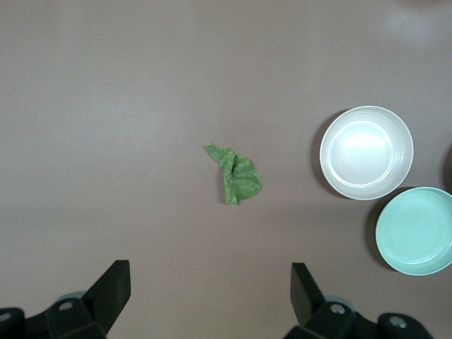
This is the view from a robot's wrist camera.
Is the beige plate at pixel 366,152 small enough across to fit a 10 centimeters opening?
no
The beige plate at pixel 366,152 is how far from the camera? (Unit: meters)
0.590 meters
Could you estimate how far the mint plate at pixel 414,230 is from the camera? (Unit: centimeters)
60.9 centimeters
